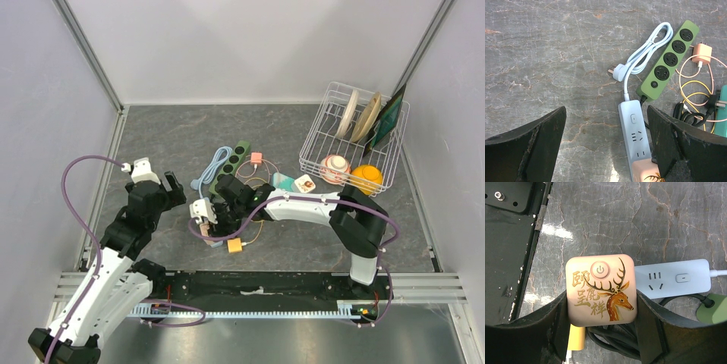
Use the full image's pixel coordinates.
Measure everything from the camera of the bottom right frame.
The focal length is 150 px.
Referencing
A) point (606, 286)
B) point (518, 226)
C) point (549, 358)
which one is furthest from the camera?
point (518, 226)

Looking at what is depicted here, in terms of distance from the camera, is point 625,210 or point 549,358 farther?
point 625,210

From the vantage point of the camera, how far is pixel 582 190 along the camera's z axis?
0.211 meters

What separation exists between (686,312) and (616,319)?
0.151 m

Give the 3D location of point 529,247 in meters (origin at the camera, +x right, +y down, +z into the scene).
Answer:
(-0.107, -0.036, 0.208)

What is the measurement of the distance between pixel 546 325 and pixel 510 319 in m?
0.167

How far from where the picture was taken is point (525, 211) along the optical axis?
0.201 m

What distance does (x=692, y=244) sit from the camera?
0.218m

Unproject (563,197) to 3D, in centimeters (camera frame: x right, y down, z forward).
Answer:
(-6.0, -10.8, 21.0)

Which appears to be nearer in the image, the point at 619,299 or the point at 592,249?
the point at 619,299

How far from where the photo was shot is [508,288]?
207 mm

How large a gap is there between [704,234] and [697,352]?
0.218 m

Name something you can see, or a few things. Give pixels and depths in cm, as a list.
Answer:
- yellow plug [577,337]: 18.6 cm
- white power strip [677,278]: 18.8 cm

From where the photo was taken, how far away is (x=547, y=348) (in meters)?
0.082

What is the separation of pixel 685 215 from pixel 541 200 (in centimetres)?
21.0

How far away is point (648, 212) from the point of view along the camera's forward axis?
0.705ft

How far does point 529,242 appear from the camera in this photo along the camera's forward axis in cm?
20.8

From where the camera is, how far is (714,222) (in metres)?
0.219
